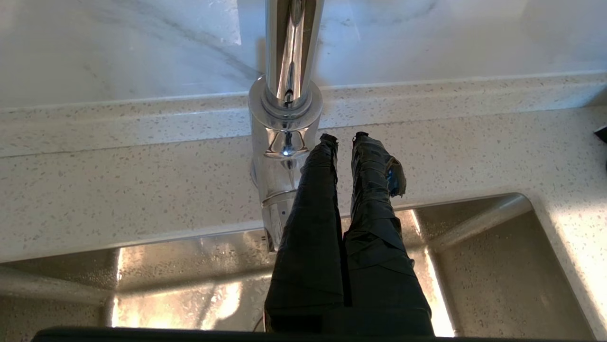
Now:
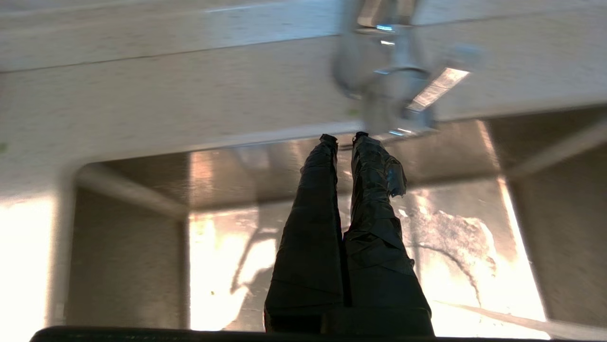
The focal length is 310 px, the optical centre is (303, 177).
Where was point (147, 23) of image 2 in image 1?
[65, 125]
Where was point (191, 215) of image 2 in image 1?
[115, 299]
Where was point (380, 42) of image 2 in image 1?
[281, 162]
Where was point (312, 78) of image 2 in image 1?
[231, 177]
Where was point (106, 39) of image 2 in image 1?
[20, 138]
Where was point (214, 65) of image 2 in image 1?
[135, 162]
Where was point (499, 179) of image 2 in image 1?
[423, 250]
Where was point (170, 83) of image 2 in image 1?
[87, 181]
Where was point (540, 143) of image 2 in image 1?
[449, 222]
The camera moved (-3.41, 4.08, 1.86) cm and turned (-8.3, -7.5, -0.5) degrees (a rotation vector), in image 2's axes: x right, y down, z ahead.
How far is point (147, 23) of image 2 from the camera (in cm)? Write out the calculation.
In image 1: (65, 125)
Lens distortion: small
With the camera's turn undone = (65, 125) rotated by (8.3, 7.5, 0.5) degrees = (118, 82)
Disparity in y = 82 - 23 = 59 px
Pixels from centre = 82 - 177 = -95 px
Depth = (focal length × move down - pixels from centre × move ahead) / disparity = (310 × 4.08 - (-95) × 1.86) / 59 = (1264.8 - (-176.7)) / 59 = 1441.5 / 59 = 24.4 cm
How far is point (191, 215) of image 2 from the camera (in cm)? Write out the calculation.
In image 1: (115, 299)
Lens distortion: small
With the camera's turn undone = (115, 299) rotated by (8.3, 7.5, 0.5) degrees = (172, 242)
Disparity in y = 242 - 215 = 27 px
Pixels from centre = 242 - 177 = 65 px
Depth = (focal length × move down - pixels from centre × move ahead) / disparity = (310 × 4.08 - 65 × 1.86) / 27 = (1264.8 - 120.9) / 27 = 1143.9 / 27 = 42.4 cm
